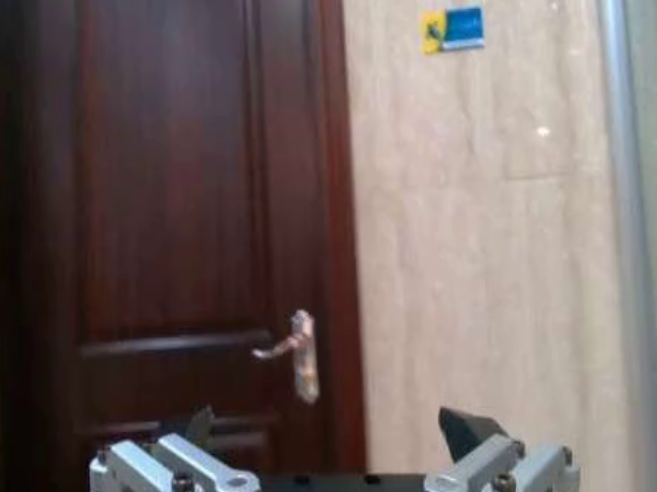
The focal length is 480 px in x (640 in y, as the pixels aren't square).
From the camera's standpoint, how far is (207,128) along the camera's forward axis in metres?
1.081

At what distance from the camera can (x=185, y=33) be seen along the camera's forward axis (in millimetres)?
1095

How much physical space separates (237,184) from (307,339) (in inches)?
11.99

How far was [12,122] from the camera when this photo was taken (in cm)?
104.8

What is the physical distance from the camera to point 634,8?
38.06 inches

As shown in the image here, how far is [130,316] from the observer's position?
105.6cm

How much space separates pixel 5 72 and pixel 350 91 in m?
0.770

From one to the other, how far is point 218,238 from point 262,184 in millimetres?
135

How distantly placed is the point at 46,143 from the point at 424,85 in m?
0.852

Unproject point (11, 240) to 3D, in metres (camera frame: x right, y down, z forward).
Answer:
(-0.702, -0.010, 1.020)

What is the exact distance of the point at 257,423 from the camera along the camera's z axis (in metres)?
1.044

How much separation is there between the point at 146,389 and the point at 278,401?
297mm

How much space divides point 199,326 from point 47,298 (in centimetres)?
35.3

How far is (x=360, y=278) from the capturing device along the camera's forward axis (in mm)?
967

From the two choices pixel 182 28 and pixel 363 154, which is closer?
pixel 363 154

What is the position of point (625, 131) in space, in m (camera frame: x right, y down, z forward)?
(0.567, -0.165, 0.958)

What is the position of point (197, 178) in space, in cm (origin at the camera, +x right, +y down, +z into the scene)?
(-29.7, -11.5, 107.4)

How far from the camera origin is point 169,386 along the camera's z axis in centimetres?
104.7

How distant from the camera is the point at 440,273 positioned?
0.970 m
